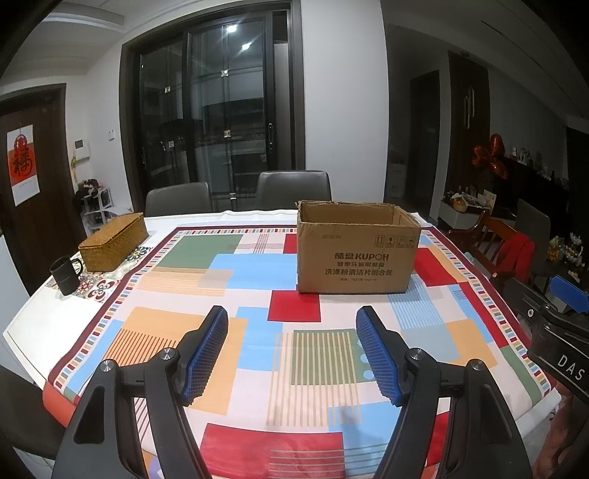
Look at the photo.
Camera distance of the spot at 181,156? 63 in
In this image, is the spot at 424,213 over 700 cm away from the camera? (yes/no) no
